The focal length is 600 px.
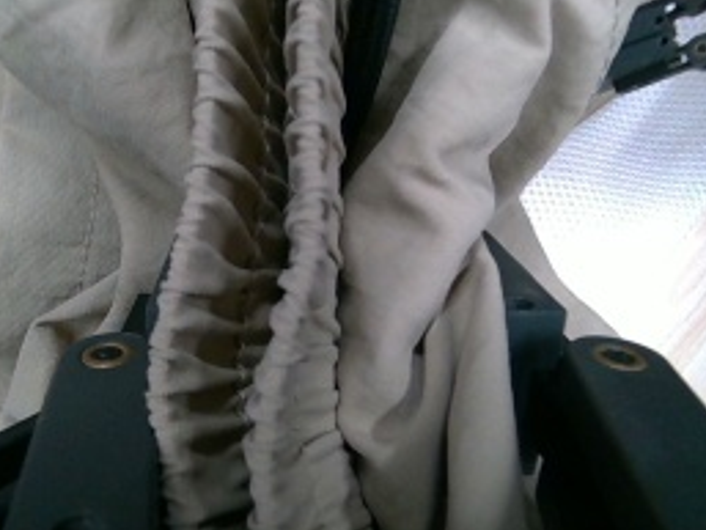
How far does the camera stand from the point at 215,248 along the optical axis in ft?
0.223

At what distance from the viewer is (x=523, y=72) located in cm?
8.1

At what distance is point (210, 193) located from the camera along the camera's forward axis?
66 millimetres

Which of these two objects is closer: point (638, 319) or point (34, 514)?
point (34, 514)

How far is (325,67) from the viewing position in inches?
2.76

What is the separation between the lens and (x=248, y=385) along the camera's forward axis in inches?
2.77

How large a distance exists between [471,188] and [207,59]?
37mm

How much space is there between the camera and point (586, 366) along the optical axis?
0.076 m

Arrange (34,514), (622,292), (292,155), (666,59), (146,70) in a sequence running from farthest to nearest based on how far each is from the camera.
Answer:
(622,292)
(666,59)
(146,70)
(292,155)
(34,514)

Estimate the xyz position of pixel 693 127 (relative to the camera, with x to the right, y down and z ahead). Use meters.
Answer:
(0.163, -0.066, 0.304)

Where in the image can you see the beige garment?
(284, 210)

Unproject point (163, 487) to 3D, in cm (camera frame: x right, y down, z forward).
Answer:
(-2.0, 2.3, 6.0)

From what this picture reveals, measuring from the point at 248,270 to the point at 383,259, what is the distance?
1.7 cm

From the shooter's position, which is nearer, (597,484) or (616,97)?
(597,484)

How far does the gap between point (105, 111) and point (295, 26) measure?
0.044 metres

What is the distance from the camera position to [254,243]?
7.1cm

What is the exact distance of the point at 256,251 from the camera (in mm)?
71

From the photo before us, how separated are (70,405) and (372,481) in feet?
0.121
